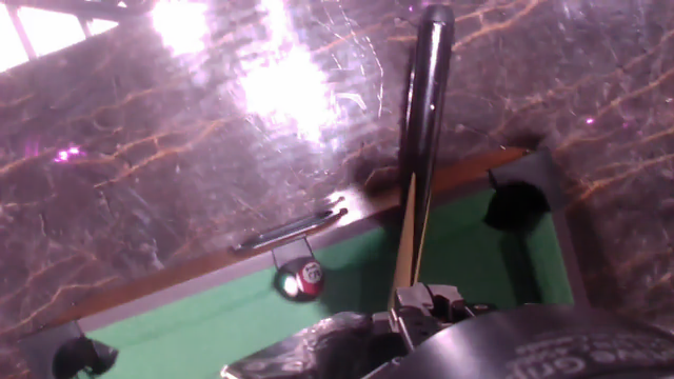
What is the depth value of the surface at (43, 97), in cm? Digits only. 31.8
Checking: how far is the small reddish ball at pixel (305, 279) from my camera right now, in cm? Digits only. 29.9
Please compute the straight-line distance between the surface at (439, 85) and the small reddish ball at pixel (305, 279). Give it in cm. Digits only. 15.1
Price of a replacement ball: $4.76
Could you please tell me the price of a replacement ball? It is $4.76.
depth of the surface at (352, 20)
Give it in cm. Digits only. 33.0
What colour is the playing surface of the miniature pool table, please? The playing surface is green.
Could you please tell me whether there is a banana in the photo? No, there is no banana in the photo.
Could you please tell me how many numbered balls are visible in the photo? There is one numbered ball visible.
